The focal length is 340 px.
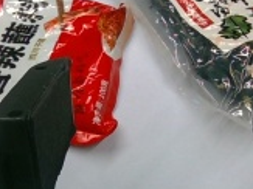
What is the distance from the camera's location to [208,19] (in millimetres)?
295

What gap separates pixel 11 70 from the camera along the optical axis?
0.259 meters

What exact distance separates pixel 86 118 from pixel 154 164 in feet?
0.189

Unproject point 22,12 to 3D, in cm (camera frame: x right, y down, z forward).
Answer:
(-9.0, -7.1, 29.9)

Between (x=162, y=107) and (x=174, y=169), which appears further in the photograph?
(x=162, y=107)

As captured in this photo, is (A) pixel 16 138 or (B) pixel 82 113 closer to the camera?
(A) pixel 16 138

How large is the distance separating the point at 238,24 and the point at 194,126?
0.102m

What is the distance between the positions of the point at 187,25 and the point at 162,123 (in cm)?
9.4

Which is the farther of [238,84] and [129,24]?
[129,24]

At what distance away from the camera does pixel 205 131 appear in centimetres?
25.4

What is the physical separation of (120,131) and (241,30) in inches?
5.34

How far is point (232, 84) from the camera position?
0.846ft

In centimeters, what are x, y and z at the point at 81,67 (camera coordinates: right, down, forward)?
(-3.3, -2.0, 25.7)

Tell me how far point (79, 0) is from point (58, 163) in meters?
0.237

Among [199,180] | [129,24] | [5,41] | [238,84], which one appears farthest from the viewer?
[129,24]

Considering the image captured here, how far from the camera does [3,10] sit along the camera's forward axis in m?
0.298

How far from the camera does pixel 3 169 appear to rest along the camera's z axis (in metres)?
0.079

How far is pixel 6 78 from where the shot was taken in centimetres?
25.4

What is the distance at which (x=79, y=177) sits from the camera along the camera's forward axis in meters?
0.226

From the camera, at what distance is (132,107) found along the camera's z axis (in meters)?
0.261

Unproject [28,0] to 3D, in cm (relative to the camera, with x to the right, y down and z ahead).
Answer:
(-8.6, -8.3, 30.4)

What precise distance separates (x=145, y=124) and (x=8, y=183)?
0.178 m

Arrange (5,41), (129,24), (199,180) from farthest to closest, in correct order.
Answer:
1. (129,24)
2. (5,41)
3. (199,180)
